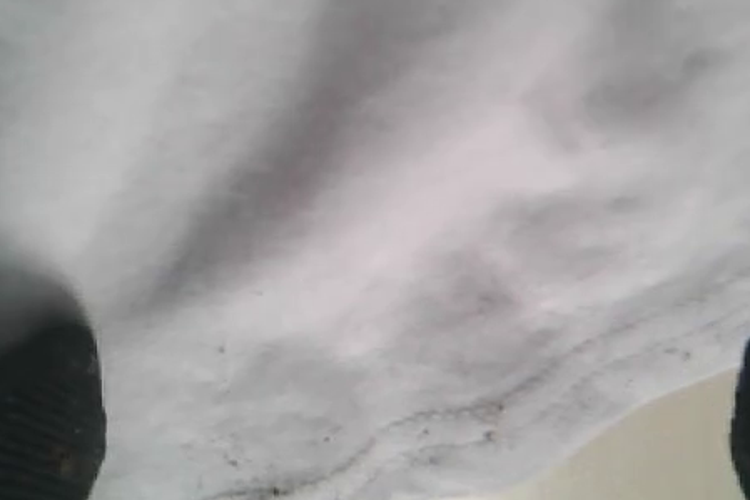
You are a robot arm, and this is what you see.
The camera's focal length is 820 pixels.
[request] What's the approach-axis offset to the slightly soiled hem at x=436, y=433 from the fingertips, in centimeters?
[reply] Roughly 2 cm.
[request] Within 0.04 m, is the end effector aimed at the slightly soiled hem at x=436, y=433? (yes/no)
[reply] yes
